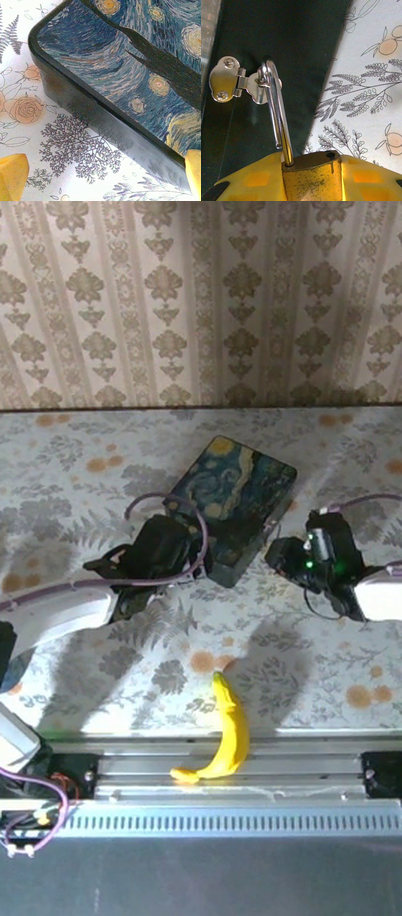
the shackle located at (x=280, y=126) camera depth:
3.0 inches
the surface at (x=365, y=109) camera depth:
4.4 inches
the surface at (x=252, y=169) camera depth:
3.0 inches
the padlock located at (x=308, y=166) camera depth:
3.0 inches
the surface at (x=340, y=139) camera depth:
4.9 inches
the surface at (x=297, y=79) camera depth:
4.5 inches
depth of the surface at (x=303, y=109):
5.2 inches
